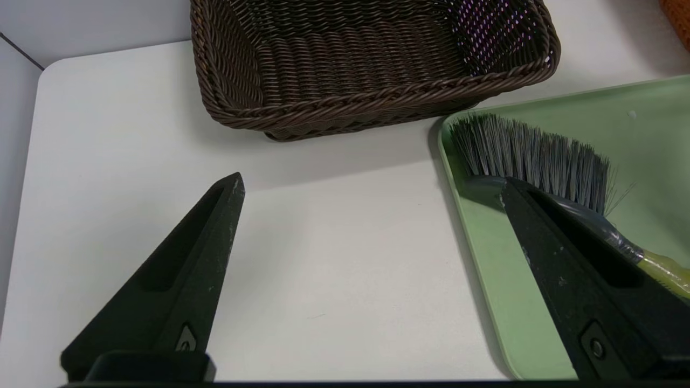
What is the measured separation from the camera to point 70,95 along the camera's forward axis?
1.294 ft

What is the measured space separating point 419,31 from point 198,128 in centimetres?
27.7

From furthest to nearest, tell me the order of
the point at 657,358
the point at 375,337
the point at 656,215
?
the point at 656,215 > the point at 375,337 > the point at 657,358

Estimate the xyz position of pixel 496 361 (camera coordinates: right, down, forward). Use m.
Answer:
(0.129, 0.141, 0.293)

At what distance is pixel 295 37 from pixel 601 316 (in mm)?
408

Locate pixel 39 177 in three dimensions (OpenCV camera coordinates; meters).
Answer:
(-0.318, -0.020, 0.358)

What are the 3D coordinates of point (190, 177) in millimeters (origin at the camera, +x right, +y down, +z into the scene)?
(-159, -20, 357)

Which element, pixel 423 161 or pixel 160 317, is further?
pixel 423 161

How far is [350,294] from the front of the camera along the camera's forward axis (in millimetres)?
314

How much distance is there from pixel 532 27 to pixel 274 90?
10.05 inches

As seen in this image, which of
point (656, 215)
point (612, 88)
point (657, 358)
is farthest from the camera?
point (612, 88)

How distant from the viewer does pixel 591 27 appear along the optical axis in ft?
1.391

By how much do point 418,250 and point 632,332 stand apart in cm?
26.3

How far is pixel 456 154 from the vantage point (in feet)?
1.168

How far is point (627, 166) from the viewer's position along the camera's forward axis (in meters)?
0.352

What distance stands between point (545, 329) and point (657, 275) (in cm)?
10.3

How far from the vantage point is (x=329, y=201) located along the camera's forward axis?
0.346m

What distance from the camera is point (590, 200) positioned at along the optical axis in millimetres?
308

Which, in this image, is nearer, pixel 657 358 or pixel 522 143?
pixel 657 358

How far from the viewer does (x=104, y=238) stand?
33.4 centimetres

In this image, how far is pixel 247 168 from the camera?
0.359m

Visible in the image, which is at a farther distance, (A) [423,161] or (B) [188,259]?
(A) [423,161]

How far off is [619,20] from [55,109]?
0.679m
